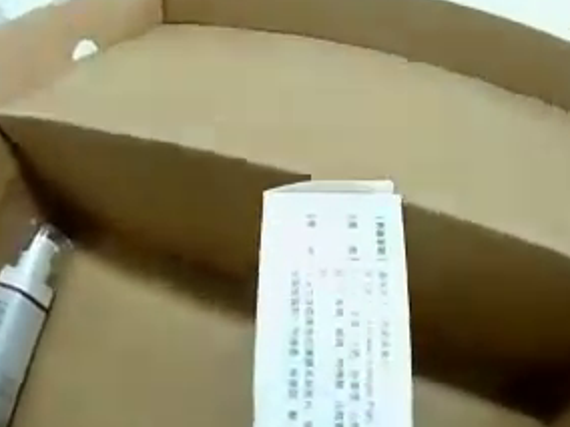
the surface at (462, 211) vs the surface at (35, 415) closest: the surface at (462, 211)
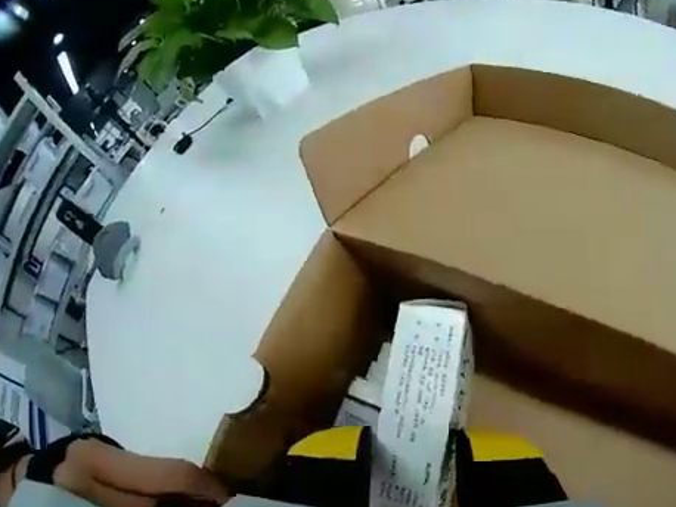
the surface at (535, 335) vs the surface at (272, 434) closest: the surface at (535, 335)
